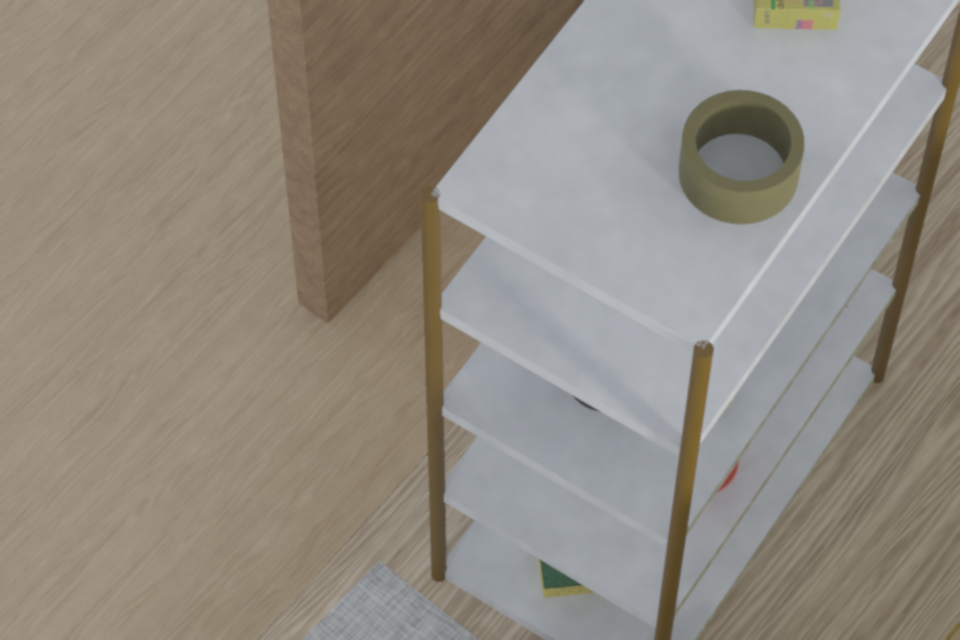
For this photo, is the surface at (x=505, y=272) or the surface at (x=943, y=173) closer to the camera? Use a full sentence.
Comparing the surface at (x=505, y=272) and the surface at (x=943, y=173), the smaller distance from the camera belongs to the surface at (x=505, y=272).
Can you tell if the surface at (x=547, y=626) is more than 6.7 meters away from the camera?
No.
The surface at (x=505, y=272) from the surface at (x=606, y=620), distance? Use a full sentence.
The straight-line distance between the surface at (x=505, y=272) and the surface at (x=606, y=620) is 0.55 meters.
How far off is the surface at (x=595, y=630) from whoever took this picture? Use a full sentence.
The estimated depth of the surface at (x=595, y=630) from the camera is 2.90 meters.
